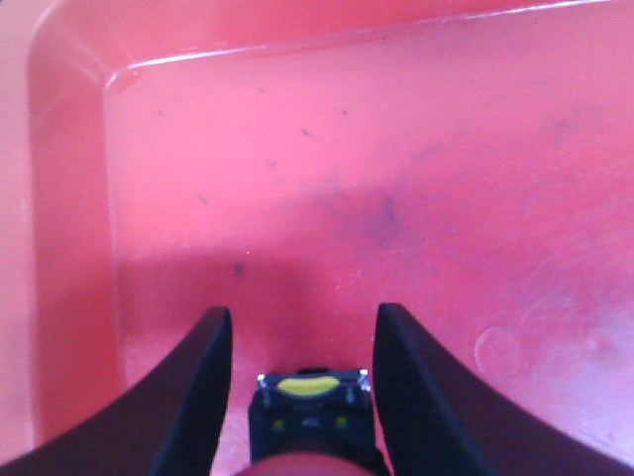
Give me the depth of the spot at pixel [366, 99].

In this image, the depth of the spot at pixel [366, 99] is roughly 0.174 metres.

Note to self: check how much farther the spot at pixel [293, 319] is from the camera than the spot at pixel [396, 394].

How much farther the spot at pixel [293, 319] is than the spot at pixel [396, 394] from the camera: 0.061 metres.

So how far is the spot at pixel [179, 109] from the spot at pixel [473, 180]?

The 3D distance between the spot at pixel [179, 109] and the spot at pixel [473, 180] comes to 0.105 metres.

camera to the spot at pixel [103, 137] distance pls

The distance from the camera to the spot at pixel [103, 137] is 0.172 metres.

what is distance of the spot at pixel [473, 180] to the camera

The photo places the spot at pixel [473, 180] at a depth of 0.168 metres.

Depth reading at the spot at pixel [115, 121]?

The spot at pixel [115, 121] has a depth from the camera of 0.173 metres.

